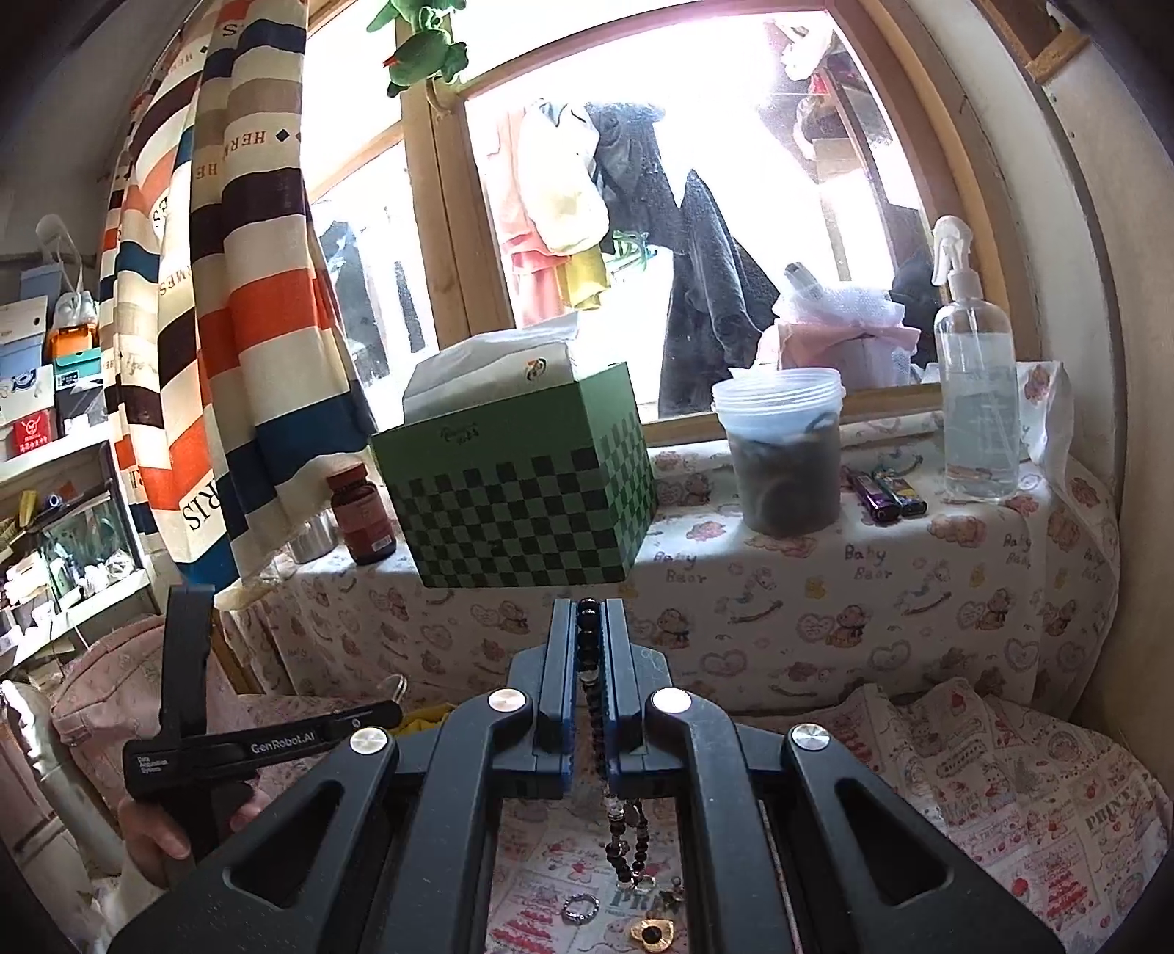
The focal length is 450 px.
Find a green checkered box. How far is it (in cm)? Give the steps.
Pixel: (527, 488)
Edge pixels: (497, 400), (550, 585)
Size in the image = √((550 − 497)² + (585 − 400)²) = 192 px
Actual size ≈ 13.0 cm
Distance = focal length × actual size ÷ size in the image = 450 × 13.0 ÷ 192 = 30.5 cm
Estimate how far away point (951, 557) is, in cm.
23.3
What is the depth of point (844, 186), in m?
0.672
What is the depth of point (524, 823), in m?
0.255
